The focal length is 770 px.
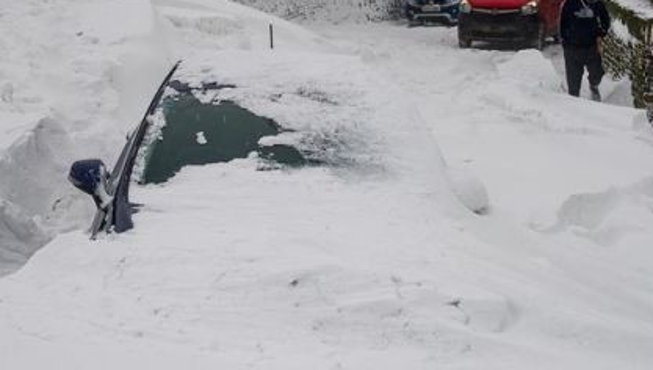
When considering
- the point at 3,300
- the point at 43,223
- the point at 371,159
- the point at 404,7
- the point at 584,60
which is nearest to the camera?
the point at 3,300

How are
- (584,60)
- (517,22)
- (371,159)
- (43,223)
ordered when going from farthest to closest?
(517,22)
(584,60)
(43,223)
(371,159)

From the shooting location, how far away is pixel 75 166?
391 cm

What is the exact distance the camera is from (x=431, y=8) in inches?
729

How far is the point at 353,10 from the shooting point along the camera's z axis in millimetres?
20038

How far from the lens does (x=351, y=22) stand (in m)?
19.6

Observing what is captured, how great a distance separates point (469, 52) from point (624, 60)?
166 inches

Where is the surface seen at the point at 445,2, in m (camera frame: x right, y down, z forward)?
(2.89, -4.42, 18.46)

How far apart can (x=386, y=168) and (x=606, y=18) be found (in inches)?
243

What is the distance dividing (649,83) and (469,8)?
629 centimetres

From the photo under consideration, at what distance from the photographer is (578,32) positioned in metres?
9.40

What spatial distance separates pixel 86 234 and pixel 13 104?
11.0ft

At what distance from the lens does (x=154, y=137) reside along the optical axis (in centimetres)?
447

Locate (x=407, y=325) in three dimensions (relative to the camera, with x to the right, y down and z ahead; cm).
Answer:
(31, 54, 296)

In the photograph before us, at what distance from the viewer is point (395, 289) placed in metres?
3.13

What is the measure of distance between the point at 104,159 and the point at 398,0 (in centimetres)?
1597

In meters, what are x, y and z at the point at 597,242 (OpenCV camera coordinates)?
(1.89, 0.40, 5.35)

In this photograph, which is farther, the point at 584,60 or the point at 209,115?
the point at 584,60

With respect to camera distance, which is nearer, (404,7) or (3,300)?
(3,300)

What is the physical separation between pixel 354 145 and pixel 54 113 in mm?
3369

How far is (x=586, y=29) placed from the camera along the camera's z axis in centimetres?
934

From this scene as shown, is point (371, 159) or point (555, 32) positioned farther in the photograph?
point (555, 32)

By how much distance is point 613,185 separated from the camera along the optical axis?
6.20 m
